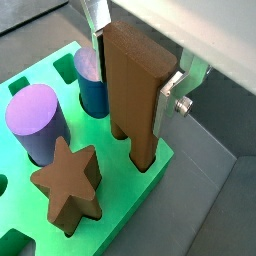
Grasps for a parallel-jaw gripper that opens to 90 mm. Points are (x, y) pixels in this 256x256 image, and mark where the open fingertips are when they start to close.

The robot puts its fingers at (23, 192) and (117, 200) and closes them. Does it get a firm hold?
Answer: Yes

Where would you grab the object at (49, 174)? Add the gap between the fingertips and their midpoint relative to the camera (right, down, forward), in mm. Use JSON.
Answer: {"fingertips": [[34, 220], [108, 162]], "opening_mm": 76, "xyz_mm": [-48, 44, 149]}

